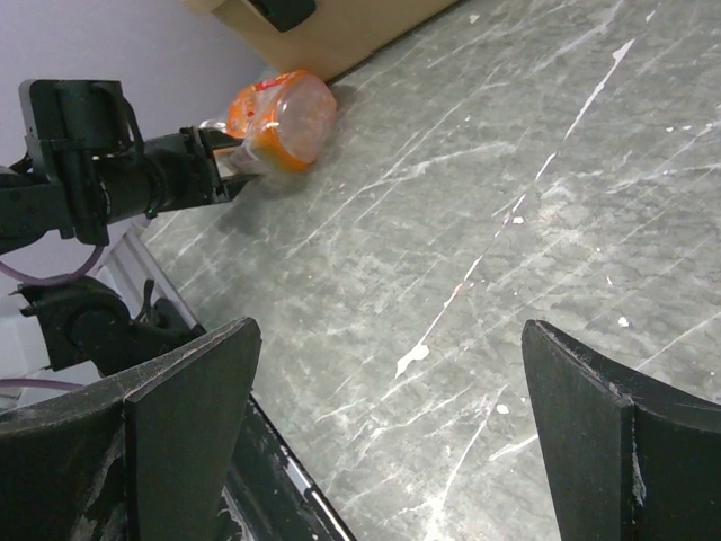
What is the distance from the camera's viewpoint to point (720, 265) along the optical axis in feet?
0.880

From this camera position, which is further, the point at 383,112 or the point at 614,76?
the point at 383,112

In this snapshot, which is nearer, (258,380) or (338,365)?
(338,365)

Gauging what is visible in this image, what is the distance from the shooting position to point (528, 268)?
0.344 meters

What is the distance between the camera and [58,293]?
439mm

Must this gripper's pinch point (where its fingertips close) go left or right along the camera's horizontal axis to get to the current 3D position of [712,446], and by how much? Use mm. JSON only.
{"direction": "right", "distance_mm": 31}

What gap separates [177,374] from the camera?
103 mm

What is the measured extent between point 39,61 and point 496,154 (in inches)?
21.44

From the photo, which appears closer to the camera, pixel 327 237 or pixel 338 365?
pixel 338 365

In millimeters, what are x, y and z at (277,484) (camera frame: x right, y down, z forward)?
(-65, 171, 399)

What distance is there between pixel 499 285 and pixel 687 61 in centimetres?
21.5

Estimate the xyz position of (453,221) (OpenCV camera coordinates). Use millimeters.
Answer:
(78, -41, 403)

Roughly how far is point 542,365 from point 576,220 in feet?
0.809

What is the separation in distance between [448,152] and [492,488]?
280mm

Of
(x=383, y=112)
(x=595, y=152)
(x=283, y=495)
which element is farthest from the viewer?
(x=383, y=112)

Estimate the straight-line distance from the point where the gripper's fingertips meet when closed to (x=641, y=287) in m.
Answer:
0.219

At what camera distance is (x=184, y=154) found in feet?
1.626

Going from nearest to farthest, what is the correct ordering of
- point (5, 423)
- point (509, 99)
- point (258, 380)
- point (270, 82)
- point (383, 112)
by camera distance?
point (5, 423) → point (509, 99) → point (258, 380) → point (383, 112) → point (270, 82)

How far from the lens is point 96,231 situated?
42.6 centimetres

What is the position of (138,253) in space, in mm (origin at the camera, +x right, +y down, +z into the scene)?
(-305, -24, 707)

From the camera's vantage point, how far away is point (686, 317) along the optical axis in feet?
0.882

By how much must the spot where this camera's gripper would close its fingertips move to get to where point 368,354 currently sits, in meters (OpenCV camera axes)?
(-0.002, 0.050, 0.250)

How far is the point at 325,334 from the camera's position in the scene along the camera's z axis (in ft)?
1.436

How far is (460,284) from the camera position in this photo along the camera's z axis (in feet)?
1.225

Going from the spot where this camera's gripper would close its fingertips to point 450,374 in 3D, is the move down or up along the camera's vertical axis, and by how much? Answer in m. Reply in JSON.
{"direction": "down", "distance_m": 0.057}

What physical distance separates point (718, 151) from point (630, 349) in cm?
14.5

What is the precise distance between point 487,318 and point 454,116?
0.684 ft
